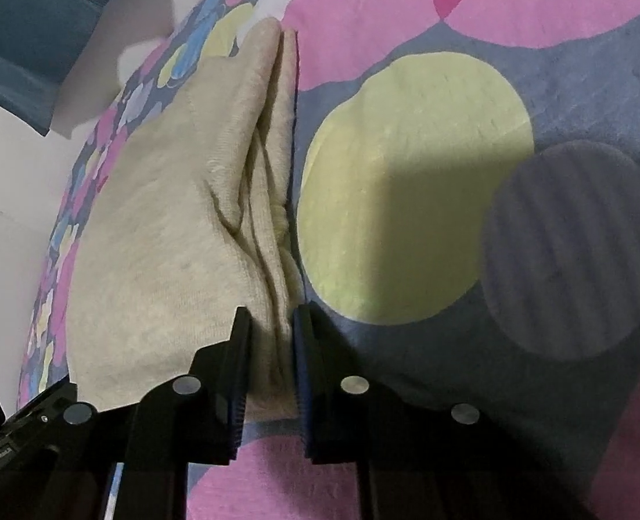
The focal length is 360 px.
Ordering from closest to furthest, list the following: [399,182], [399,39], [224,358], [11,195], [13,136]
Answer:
[224,358] → [399,182] → [399,39] → [13,136] → [11,195]

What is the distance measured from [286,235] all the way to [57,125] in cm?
97.2

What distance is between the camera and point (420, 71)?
122 mm

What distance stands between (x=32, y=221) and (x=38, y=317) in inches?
24.85

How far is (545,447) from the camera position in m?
0.06

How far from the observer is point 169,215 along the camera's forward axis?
0.17m

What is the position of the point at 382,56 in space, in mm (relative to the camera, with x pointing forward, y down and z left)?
(139, -89, -30)

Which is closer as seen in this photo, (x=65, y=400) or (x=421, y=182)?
(x=421, y=182)

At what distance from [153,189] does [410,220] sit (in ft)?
0.54

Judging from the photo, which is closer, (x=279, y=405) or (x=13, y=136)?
(x=279, y=405)

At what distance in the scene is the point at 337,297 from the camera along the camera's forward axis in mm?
116

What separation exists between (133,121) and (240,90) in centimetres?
41.3

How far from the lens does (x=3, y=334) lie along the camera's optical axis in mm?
880

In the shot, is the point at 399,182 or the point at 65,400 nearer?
the point at 399,182

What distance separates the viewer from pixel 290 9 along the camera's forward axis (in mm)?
228

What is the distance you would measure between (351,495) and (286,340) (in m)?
0.06

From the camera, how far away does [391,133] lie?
0.404 ft

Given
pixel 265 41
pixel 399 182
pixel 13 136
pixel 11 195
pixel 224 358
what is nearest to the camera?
pixel 224 358

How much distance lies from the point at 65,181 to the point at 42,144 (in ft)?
0.54

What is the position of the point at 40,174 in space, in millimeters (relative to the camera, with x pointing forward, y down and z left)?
(861, -257, 879)

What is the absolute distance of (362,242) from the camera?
0.12 meters

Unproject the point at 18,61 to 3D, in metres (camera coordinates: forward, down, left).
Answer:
(0.443, -0.392, 0.598)

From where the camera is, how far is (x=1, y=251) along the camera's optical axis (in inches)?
37.13
